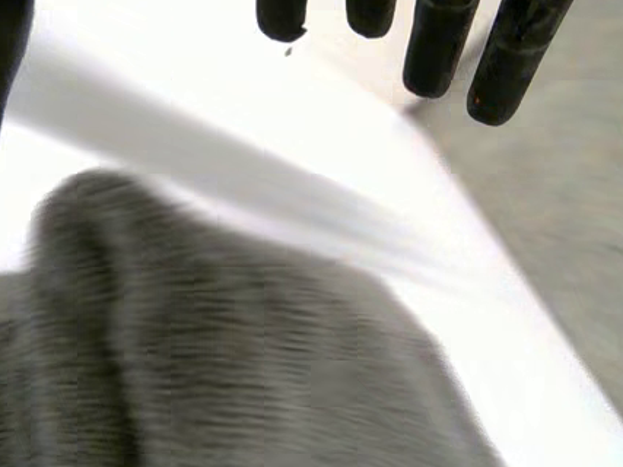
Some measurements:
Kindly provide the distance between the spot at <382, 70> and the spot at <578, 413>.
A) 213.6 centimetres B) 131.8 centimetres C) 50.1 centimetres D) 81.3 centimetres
C)
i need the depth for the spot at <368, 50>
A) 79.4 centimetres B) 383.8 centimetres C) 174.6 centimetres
A)
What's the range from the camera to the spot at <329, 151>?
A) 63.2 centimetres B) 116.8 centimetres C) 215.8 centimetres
A)
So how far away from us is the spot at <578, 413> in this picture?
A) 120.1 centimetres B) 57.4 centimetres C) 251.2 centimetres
B)
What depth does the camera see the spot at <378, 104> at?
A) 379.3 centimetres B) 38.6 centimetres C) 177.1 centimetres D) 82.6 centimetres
D)
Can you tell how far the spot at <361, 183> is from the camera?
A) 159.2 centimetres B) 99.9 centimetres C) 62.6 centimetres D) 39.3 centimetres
C)
